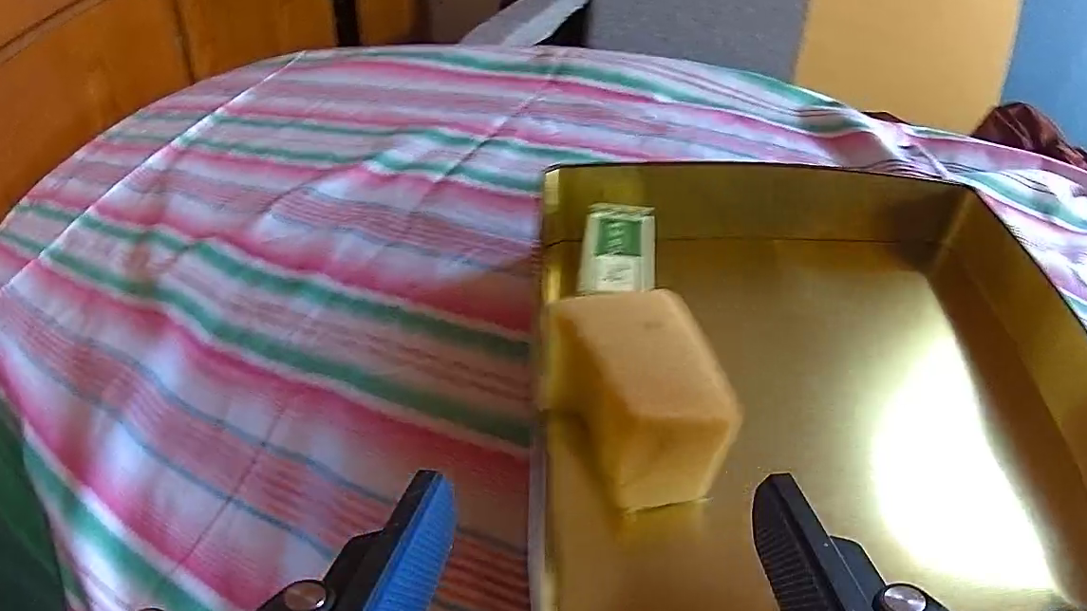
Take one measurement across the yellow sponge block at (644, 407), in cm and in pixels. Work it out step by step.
Actual span: about 9.0 cm
Opposite edges: (586, 295), (694, 503)
Span in pixels = sqrt((694 - 586)^2 + (503 - 295)^2) = 234 px
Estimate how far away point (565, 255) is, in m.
0.311
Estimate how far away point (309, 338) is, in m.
0.278
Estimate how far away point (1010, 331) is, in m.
0.287
